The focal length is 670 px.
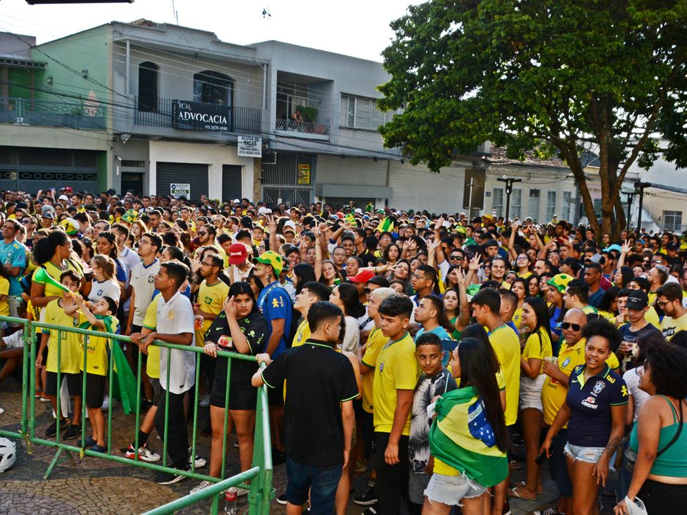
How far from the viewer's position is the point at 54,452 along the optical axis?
624cm

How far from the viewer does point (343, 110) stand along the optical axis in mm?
31644

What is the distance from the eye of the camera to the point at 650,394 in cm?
435

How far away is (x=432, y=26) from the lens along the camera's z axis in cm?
1895

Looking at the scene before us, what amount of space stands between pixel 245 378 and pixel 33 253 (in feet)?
10.8

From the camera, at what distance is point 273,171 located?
99.4 ft

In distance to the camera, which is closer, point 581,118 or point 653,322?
point 653,322

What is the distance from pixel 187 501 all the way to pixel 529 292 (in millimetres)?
5341

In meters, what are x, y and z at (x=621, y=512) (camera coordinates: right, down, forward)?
(1.69, 1.55, 4.07)

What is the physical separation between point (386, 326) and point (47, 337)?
3.68 metres

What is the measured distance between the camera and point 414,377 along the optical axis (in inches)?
183

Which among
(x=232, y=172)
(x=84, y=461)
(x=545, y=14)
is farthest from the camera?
(x=232, y=172)

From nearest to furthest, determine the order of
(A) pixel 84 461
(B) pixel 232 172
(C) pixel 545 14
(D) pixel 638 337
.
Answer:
(D) pixel 638 337, (A) pixel 84 461, (C) pixel 545 14, (B) pixel 232 172

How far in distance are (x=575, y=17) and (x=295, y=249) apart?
12.2m

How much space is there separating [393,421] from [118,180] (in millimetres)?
22863

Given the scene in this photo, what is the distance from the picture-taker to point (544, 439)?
576cm

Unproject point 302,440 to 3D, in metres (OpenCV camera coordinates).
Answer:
(-0.27, 1.20, 4.43)

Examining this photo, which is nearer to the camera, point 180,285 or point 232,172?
point 180,285

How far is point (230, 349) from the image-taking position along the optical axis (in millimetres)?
5454

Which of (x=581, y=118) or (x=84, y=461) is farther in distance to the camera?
(x=581, y=118)

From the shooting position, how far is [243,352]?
5.27 meters

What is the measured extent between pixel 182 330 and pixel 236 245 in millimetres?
2005

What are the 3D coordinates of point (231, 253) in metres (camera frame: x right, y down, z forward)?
(-1.25, -0.04, 7.55)
